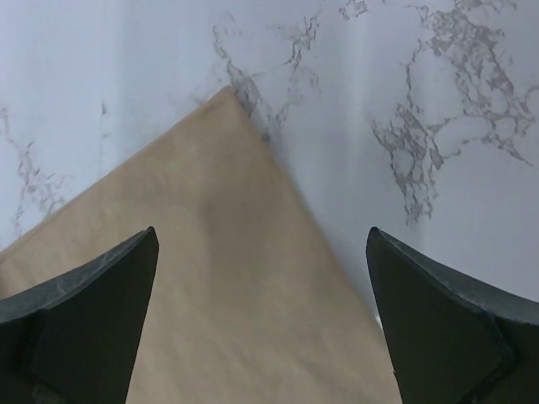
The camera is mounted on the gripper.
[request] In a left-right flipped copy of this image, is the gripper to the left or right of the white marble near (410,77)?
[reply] right
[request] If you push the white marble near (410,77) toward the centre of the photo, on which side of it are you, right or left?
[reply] right
